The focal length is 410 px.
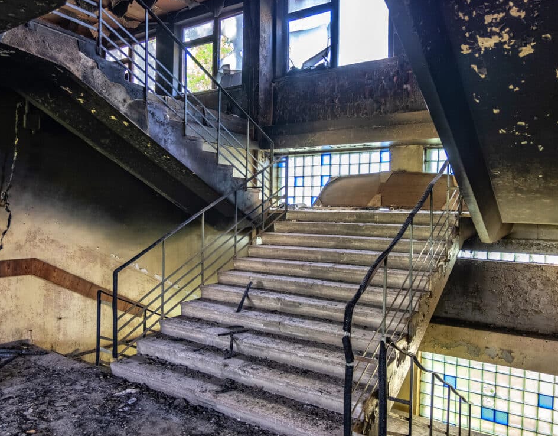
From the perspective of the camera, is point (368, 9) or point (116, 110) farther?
point (368, 9)

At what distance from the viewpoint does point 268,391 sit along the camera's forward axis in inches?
153

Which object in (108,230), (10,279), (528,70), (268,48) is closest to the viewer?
(528,70)

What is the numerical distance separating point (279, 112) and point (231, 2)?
3.09m

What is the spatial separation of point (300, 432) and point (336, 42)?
7611 mm

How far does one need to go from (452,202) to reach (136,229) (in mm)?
5672

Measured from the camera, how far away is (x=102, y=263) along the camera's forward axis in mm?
7389

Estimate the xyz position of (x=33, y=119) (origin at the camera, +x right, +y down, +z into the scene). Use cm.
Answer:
(-375, -152, 629)

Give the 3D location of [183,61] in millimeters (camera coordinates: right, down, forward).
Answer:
(-2587, -4225, 11098)

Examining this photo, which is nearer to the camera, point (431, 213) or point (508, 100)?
point (508, 100)

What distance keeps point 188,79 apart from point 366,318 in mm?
8987

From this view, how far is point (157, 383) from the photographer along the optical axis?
4.21 m

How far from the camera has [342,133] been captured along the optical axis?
328 inches

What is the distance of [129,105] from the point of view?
513 cm

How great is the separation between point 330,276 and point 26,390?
3584mm

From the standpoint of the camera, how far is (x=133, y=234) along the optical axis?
25.8ft

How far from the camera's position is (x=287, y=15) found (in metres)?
9.30

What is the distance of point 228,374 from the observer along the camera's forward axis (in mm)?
4159

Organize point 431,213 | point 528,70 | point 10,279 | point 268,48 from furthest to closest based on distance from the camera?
point 268,48, point 10,279, point 431,213, point 528,70

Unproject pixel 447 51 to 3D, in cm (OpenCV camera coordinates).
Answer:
(113, -111, 274)

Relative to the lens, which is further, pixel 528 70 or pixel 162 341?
pixel 162 341

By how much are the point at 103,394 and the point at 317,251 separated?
3.01 m

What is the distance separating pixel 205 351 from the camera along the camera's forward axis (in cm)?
451
